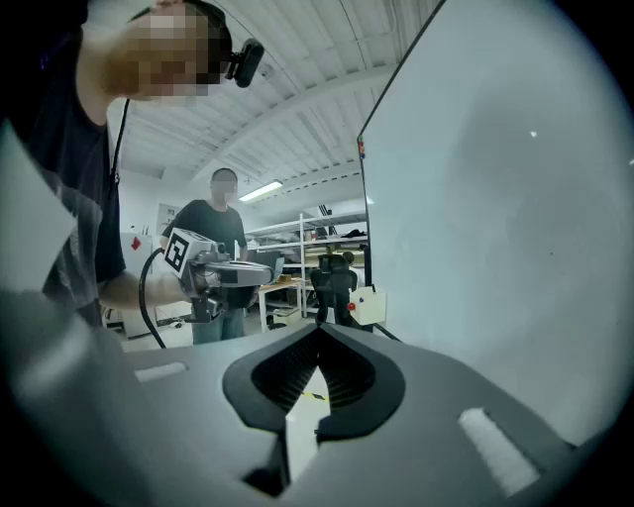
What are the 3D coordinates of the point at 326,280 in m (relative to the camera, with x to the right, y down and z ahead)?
(0.061, 0.277, 1.403)

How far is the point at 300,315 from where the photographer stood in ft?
8.720

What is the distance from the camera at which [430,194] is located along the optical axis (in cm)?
29.0

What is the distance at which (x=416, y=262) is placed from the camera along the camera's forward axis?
351 mm

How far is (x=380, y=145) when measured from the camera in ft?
1.487

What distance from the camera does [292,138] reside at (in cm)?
187.8

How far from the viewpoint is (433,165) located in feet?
0.867

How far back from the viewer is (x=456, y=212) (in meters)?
0.229

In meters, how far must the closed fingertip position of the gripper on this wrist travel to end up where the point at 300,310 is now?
2.802

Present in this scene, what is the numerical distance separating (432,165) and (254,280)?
432 mm

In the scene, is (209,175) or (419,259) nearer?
(419,259)

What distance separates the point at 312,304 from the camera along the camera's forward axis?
293.7 centimetres

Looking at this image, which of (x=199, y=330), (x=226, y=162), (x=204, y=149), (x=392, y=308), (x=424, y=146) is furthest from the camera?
(x=226, y=162)

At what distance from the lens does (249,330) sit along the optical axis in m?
2.175

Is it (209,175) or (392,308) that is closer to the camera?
(392,308)

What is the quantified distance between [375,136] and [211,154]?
2.720m

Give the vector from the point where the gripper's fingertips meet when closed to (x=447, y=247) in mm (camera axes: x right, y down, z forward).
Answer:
(272, -63, 149)

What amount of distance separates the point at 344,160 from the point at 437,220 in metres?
2.721

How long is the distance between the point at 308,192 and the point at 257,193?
1.234 metres

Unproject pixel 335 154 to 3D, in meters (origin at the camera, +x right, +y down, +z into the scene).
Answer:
(0.263, -1.671, 2.307)

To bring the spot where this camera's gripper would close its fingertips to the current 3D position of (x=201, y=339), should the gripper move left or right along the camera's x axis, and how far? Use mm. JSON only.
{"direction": "left", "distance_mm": 795}

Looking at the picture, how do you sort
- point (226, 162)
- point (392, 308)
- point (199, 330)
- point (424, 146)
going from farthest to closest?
point (226, 162), point (199, 330), point (392, 308), point (424, 146)

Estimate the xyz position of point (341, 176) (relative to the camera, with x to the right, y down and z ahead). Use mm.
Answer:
(463, -1639, 3043)

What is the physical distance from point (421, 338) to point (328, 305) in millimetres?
1200

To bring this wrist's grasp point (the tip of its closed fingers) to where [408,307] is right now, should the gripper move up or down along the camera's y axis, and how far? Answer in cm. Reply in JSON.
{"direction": "down", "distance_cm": 10.7}

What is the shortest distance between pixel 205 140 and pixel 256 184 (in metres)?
1.579

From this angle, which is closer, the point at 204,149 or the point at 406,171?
the point at 406,171
